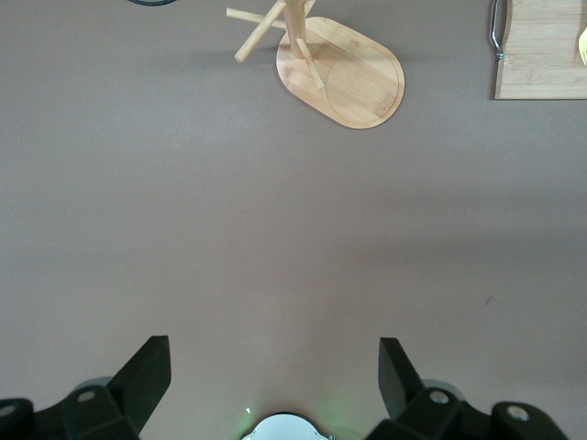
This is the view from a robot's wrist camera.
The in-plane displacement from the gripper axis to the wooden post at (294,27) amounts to 0.8 cm to the right and 27.8 cm up.
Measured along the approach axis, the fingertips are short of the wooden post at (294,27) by 29.2 cm.
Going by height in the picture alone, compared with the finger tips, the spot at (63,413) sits lower.
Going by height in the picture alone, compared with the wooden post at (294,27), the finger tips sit lower.
